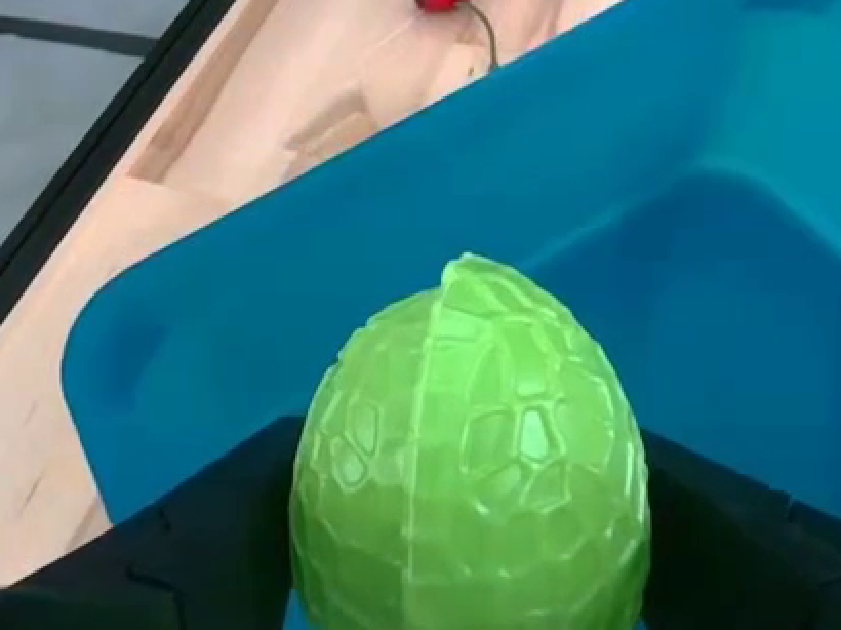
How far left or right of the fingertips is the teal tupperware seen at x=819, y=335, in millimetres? right 93
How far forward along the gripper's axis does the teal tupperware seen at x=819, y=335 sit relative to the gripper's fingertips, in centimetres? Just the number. 5.9
